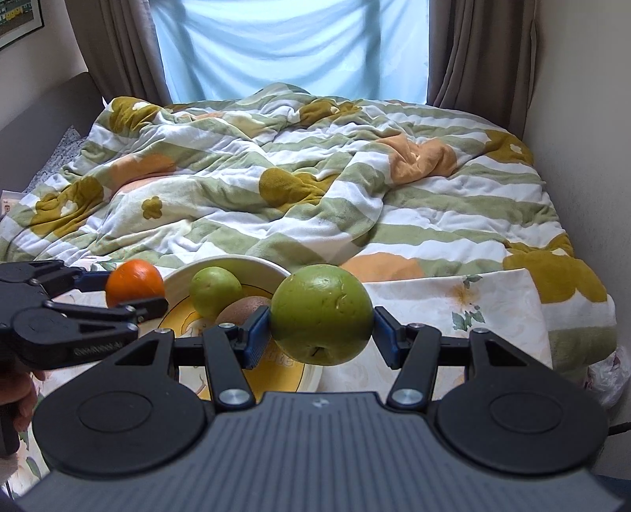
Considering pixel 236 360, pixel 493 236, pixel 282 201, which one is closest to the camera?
pixel 236 360

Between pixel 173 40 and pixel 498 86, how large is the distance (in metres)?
1.523

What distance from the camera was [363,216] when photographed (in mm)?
575

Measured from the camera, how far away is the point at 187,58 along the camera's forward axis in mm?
1164

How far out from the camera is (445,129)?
85.1 centimetres

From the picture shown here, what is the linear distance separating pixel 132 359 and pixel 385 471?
0.248ft

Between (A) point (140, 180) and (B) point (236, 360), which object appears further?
(A) point (140, 180)

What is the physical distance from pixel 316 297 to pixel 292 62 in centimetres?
134.5

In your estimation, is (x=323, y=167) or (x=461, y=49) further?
(x=461, y=49)

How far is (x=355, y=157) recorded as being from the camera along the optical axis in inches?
26.74

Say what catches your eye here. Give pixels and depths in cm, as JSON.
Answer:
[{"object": "striped quilt", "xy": [315, 177], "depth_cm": 71.8}, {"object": "floral tablecloth", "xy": [473, 311], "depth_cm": 26.2}, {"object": "bowl", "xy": [177, 277], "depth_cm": 27.8}]

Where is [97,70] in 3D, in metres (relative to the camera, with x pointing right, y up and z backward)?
(-1.148, 0.888, -0.991)

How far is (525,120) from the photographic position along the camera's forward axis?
900 millimetres

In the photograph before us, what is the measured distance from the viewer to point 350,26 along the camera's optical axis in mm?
1009

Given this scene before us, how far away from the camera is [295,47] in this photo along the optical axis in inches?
43.49

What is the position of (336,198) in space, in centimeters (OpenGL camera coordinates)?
(3.5, 8.5, -56.6)

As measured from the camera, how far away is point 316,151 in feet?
2.626

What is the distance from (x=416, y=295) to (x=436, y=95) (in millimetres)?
1121
